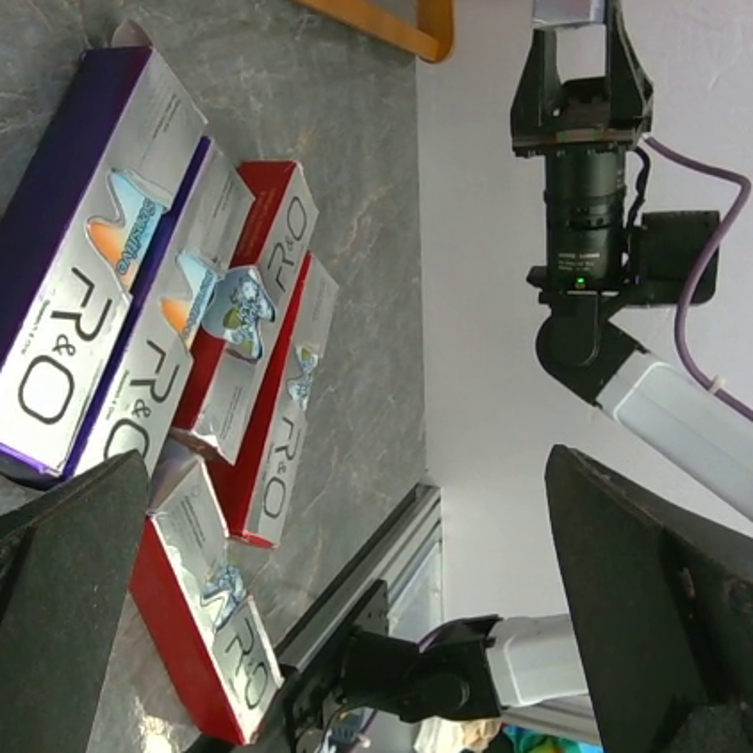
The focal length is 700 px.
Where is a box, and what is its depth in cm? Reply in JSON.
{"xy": [254, 486], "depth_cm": 40.8}
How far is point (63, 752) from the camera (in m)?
0.106
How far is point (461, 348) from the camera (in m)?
0.817
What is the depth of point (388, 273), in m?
0.693
